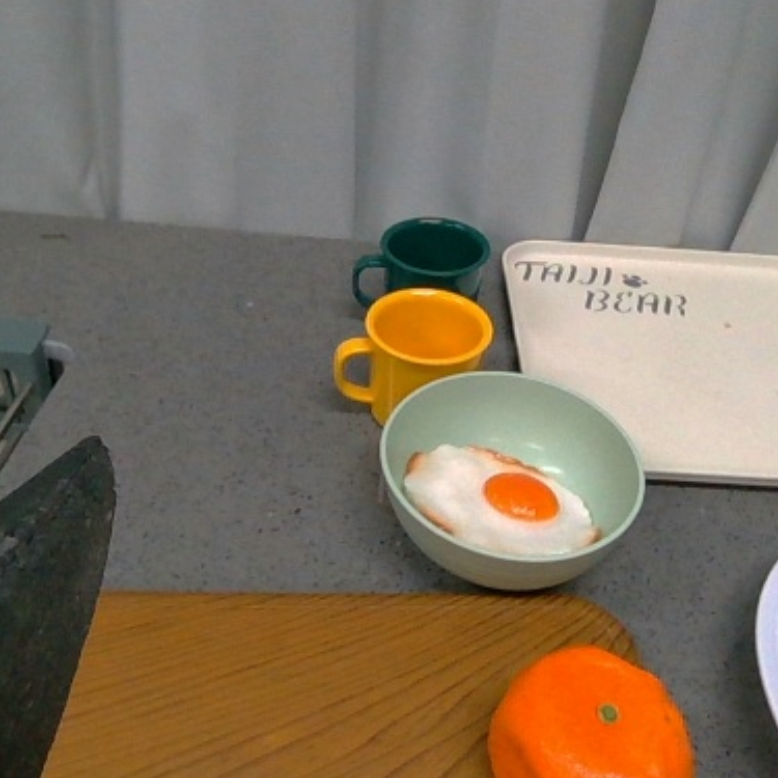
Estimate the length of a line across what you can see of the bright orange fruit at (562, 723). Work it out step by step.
Real span ~ 7.0 cm
Edge pixels: (490, 723), (683, 723)
Span in pixels = 683 - 490 = 193 px
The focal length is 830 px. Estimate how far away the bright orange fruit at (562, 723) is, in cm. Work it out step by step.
Depth = focal length * real span / span in pixels = 830 * 7.0 / 193 = 30.1 cm
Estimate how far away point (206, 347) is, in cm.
58.5
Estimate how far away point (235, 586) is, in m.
0.416
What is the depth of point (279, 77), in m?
0.644
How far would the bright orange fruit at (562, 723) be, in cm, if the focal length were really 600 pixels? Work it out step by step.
Depth = focal length * real span / span in pixels = 600 * 7.0 / 193 = 21.8 cm
